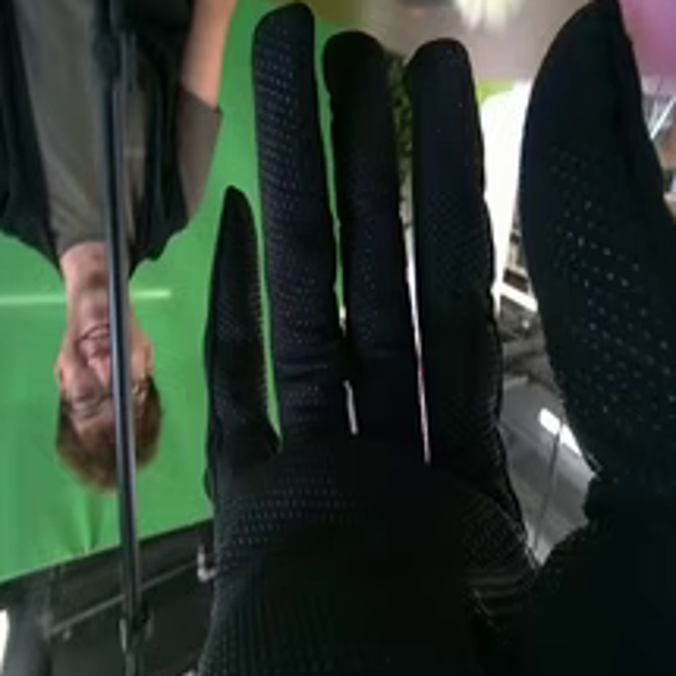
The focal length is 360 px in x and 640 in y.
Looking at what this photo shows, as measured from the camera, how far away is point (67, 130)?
620mm

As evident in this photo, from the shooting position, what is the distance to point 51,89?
1.965ft

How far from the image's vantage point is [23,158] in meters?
0.637

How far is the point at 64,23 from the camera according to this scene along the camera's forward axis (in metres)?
0.579

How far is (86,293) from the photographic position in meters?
0.673

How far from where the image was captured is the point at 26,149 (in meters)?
0.634

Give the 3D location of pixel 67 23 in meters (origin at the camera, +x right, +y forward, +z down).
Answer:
(-0.442, 0.580, -0.290)

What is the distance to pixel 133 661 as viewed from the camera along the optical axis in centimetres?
52.3

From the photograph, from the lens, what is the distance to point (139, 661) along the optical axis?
53.2 centimetres

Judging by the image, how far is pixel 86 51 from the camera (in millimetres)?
597
